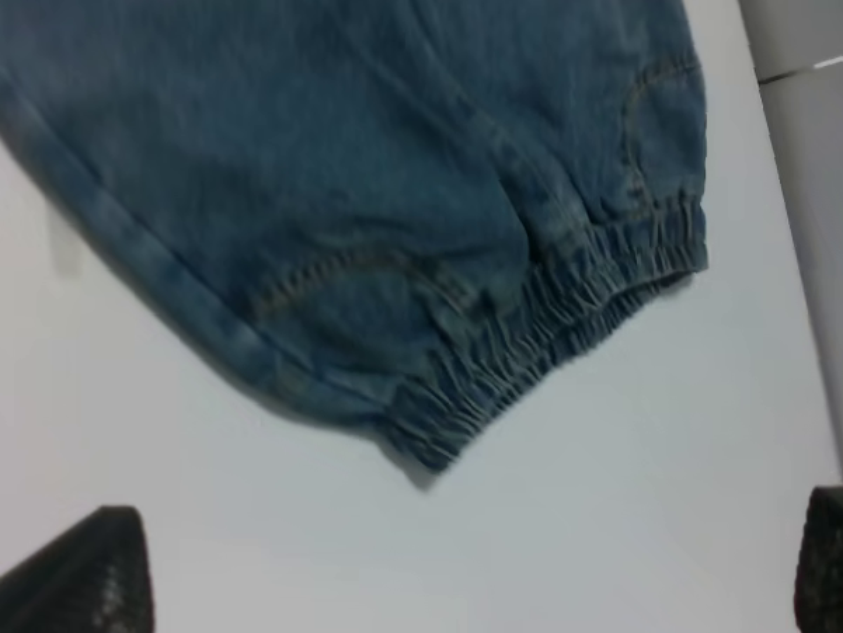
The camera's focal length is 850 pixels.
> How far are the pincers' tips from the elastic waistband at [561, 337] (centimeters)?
~33.8 centimeters
